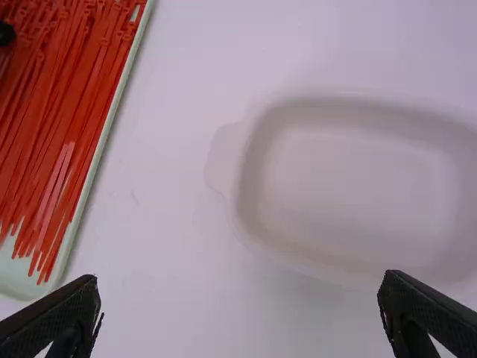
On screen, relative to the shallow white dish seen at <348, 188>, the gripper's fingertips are lower.
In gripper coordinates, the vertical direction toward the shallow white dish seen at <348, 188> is down.
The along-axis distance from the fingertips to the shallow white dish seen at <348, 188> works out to 15.6 centimetres.
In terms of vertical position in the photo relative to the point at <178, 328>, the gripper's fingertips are further up.
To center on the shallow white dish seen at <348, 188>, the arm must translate right.
